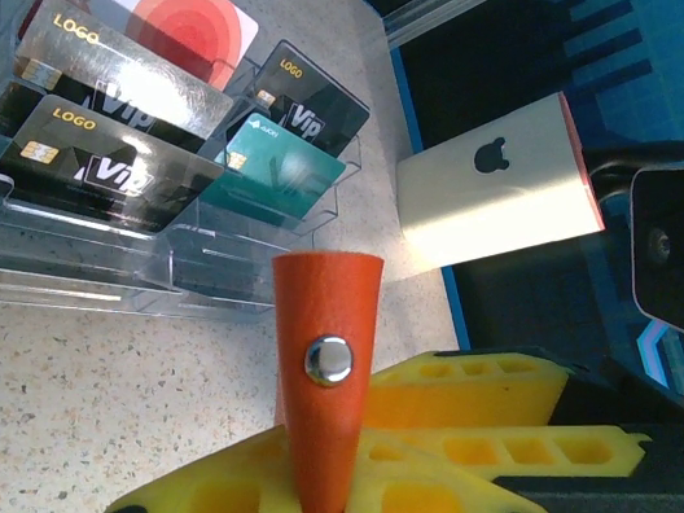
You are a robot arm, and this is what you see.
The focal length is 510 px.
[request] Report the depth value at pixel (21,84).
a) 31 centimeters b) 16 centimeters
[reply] b
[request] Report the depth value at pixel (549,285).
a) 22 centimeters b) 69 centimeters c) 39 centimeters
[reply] b
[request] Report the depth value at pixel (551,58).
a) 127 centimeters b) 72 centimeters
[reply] b
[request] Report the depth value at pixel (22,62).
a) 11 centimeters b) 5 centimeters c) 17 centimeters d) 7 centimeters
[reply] c
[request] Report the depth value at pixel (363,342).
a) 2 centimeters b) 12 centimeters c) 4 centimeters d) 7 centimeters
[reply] d
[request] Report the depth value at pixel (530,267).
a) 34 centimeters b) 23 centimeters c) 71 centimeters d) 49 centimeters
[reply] c
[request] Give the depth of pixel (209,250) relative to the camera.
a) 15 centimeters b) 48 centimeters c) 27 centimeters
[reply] c
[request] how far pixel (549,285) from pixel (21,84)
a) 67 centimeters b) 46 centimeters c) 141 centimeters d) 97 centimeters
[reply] a
